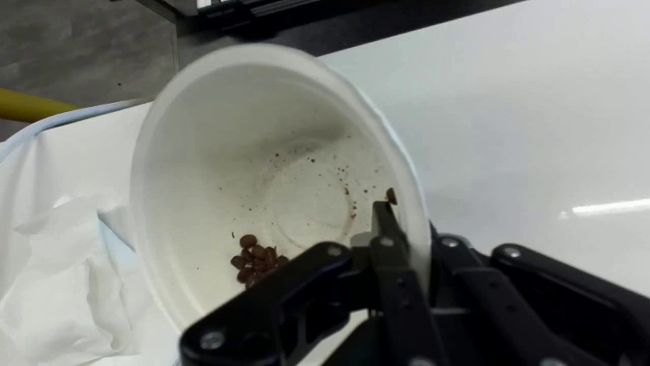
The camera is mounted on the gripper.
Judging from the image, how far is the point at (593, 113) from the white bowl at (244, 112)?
20.5 centimetres.

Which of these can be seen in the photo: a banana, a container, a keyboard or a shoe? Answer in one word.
Container

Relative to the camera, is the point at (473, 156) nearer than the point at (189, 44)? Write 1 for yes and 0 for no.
1

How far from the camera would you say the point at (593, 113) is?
22.3 centimetres.

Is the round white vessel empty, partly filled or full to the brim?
Partly filled, with little inside

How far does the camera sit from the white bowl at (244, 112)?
18.5 centimetres.

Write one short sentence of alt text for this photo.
A black gripper reaches over a white container holding a few small brown pieces.

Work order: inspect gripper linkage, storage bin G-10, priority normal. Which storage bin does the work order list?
G-10

